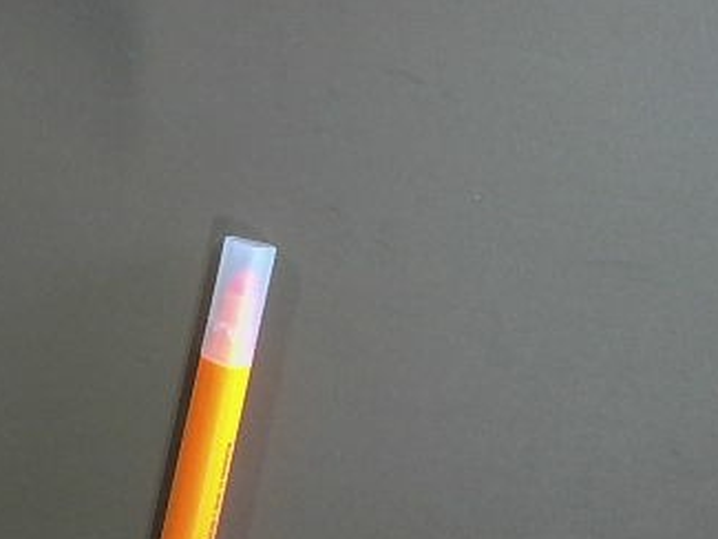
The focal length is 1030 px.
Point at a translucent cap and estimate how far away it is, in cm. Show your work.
Position in the image: (248, 261)
Edge pixels: (224, 362), (251, 242)
Span in the image = √((251 − 224)² + (362 − 242)²) = 123 px
Actual span ≈ 3.6 cm
Depth = focal length × actual span / span in the image = 1030 × 3.6 / 123 = 30.1 cm
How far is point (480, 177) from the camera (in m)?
0.313
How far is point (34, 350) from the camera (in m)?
0.305
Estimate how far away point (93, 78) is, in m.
0.305
